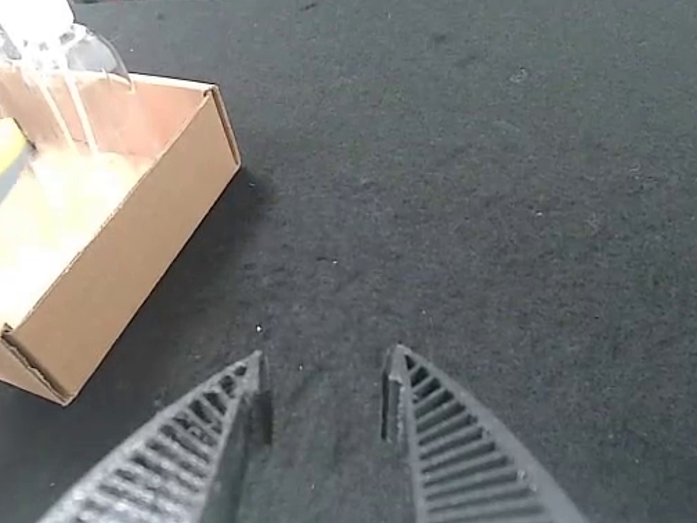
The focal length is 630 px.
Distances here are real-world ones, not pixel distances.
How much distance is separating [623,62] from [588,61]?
16 mm

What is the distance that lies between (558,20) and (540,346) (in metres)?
0.208

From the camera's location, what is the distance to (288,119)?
339mm

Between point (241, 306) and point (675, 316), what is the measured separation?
0.166 m

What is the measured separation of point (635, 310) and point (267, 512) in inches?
5.88

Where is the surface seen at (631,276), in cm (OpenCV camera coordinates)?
(10.7, 0.6, 24.3)

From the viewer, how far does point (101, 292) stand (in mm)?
257

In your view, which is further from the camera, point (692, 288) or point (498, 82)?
point (498, 82)

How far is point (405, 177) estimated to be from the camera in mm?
295

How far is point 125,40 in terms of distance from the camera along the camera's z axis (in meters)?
0.423

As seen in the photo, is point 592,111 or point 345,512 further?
point 592,111

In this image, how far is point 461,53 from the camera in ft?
1.143

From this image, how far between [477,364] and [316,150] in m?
0.145

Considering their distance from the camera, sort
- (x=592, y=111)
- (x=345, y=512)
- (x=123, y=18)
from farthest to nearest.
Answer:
(x=123, y=18) → (x=592, y=111) → (x=345, y=512)

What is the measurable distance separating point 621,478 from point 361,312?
0.349ft

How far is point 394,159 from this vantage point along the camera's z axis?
30.4 cm

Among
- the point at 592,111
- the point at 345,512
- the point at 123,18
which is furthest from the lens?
the point at 123,18

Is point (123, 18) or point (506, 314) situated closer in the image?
point (506, 314)

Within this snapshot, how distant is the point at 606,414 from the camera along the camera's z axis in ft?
0.694

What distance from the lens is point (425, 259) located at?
263 millimetres

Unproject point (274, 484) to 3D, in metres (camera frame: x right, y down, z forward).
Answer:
(-0.026, 0.077, 0.213)

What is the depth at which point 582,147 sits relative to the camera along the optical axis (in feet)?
0.944

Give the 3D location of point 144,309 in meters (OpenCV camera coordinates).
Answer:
(-0.091, 0.021, 0.274)
